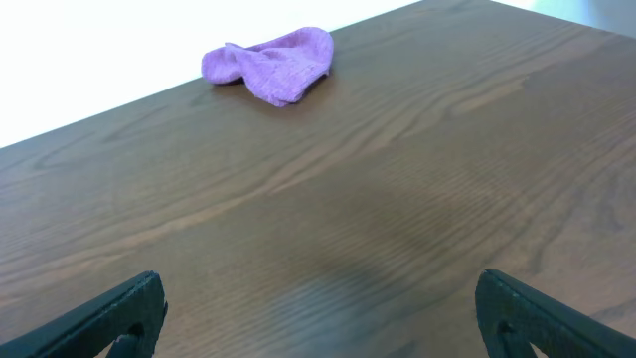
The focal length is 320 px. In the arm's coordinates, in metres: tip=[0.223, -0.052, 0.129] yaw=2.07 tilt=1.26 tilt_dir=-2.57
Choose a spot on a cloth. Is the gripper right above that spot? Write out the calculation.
Cloth: at (279, 66)
Spot straight below the gripper: below the image
Error right in the image ≈ -0.073 m
Error up in the image ≈ 0.386 m
Image right, in the arm's axes = (cos(yaw), sin(yaw)) = (cos(2.07), sin(2.07)) = (-0.479, 0.878)
Image up, in the arm's axes = (-sin(yaw), cos(yaw)) = (-0.878, -0.479)
Move = error right × image right + error up × image up = -0.073 × (-0.479, 0.878) + 0.386 × (-0.878, -0.479) = (-0.304, -0.249) m
Target = tip + move = (0.223, -0.052) + (-0.304, -0.249) = (-0.081, -0.301) m
Distance to move = √((-0.304)² + (-0.249)²) = 0.393 m
Lined up (within 0.02 m)? 0.393 ≥ 0.02, so no
